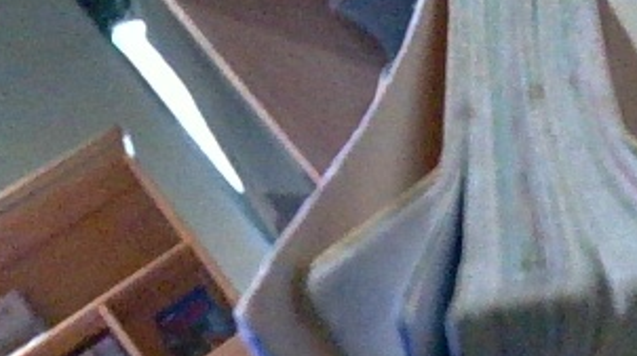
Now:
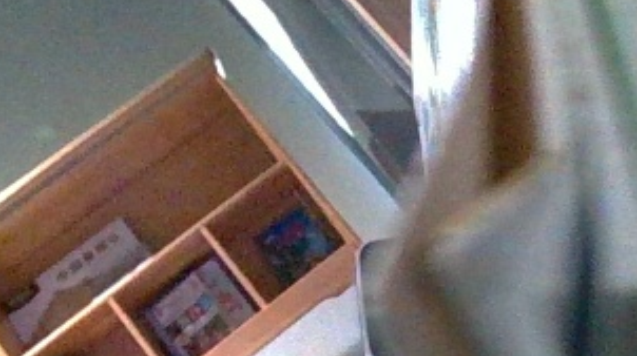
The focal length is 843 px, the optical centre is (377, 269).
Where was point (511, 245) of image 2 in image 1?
moved
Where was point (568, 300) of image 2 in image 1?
moved
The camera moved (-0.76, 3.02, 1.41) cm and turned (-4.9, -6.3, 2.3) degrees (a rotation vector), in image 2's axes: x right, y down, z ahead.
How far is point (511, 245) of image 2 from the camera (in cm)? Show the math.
Match in image 1: it moved, so can't triangulate
Depth ≈ 6.6 cm
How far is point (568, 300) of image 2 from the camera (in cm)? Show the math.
Match in image 1: it moved, so can't triangulate
Depth ≈ 6.3 cm
